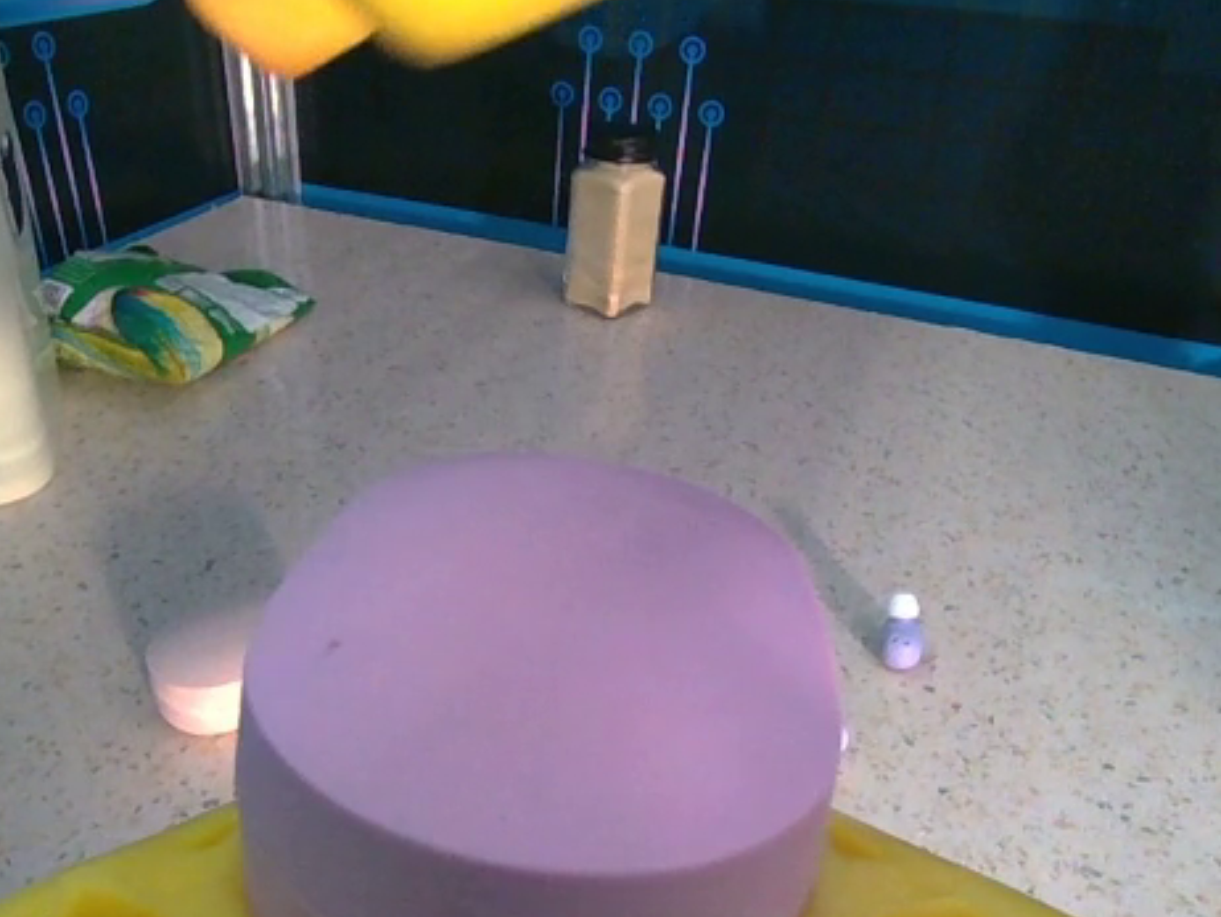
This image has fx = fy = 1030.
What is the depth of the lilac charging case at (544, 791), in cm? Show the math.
Real span ≈ 3.5 cm
Edges: (239, 748), (825, 831)
Span in pixels = √((825 - 239)² + (831 - 748)²) = 592 px
Distance = focal length · real span / span in pixels = 1030 · 3.5 / 592 = 6.1 cm
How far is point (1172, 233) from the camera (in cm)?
61.6
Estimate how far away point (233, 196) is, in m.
0.840
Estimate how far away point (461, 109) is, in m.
0.773
